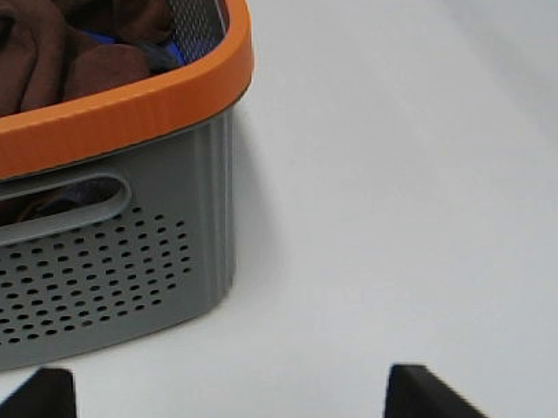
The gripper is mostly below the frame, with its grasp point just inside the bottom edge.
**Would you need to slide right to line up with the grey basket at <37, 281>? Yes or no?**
No.

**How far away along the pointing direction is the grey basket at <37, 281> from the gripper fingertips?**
Close to 215 millimeters.

